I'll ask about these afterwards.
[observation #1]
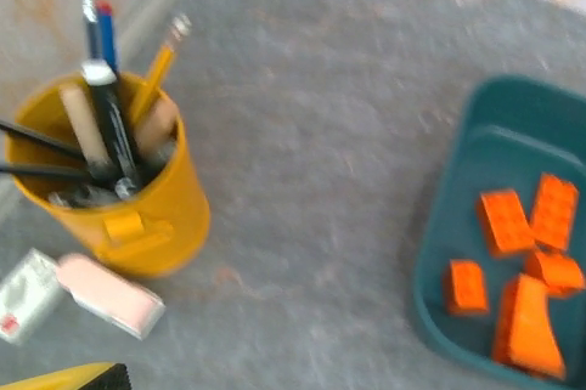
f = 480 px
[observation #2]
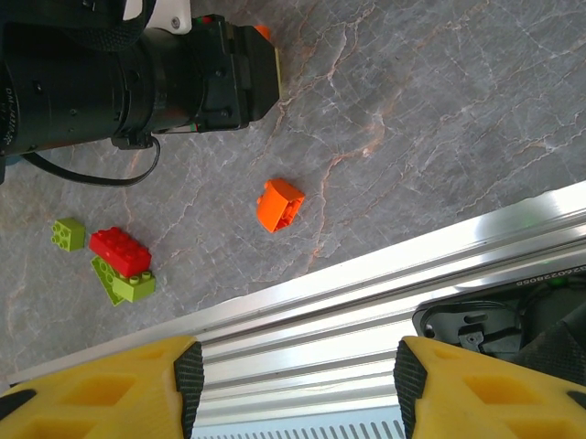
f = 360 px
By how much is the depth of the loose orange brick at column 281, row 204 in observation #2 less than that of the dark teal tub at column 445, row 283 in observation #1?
8.7cm.
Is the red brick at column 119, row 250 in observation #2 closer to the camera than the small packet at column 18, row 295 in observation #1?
No.
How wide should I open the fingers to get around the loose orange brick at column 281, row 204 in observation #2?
~3.6cm.
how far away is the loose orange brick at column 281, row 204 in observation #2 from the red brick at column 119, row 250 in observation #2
~21.3cm.
